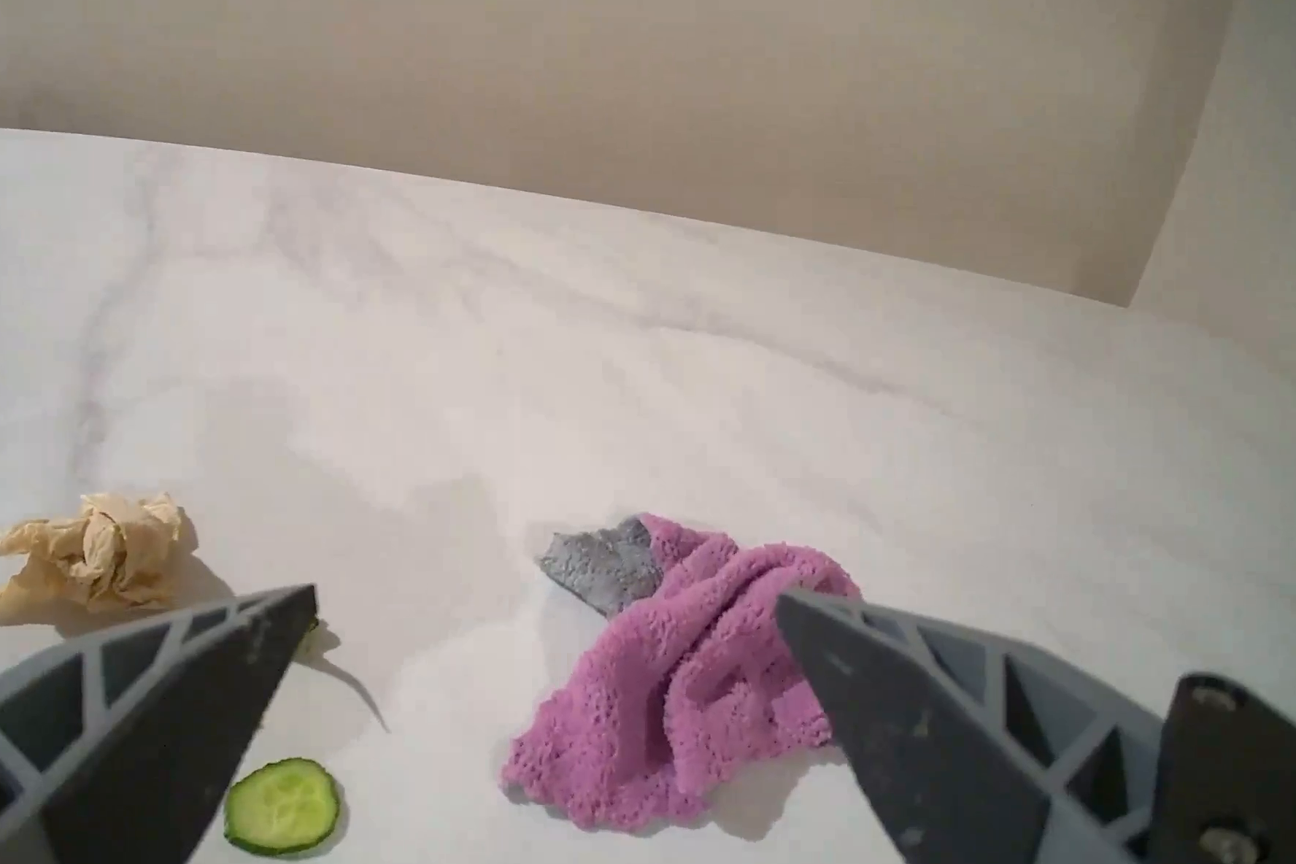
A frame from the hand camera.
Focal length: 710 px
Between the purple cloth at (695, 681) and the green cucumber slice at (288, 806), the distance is 121 mm.
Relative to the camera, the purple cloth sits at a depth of 211 mm.
